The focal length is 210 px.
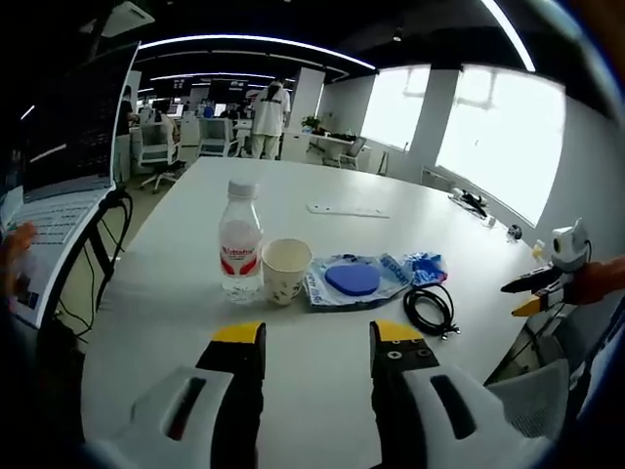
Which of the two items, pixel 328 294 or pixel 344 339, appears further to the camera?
pixel 328 294

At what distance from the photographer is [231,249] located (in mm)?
217

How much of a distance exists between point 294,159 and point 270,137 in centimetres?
69.6

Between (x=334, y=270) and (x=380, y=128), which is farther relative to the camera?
(x=380, y=128)

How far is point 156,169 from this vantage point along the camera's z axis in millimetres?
2105

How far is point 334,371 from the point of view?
216mm

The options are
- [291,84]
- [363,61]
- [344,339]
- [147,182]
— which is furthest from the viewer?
[291,84]

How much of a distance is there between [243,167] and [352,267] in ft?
2.296

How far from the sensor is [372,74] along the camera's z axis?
3743 mm

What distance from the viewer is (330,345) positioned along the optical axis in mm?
250

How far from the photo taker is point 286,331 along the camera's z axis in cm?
25.6

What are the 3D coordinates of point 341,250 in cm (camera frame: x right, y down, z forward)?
(5.1, 3.9, 45.2)

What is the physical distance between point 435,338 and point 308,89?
20.865 feet

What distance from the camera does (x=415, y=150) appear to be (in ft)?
9.769

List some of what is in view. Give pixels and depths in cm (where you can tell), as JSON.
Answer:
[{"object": "coiled black cable", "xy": [430, 310]}, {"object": "flat white strip", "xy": [349, 210], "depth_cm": 65.3}, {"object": "clear pack", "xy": [354, 281]}]

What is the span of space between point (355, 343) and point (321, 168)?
0.958 meters

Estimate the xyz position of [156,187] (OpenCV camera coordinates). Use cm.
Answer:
(-208.7, -59.2, 200.9)

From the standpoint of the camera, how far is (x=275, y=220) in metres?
0.504
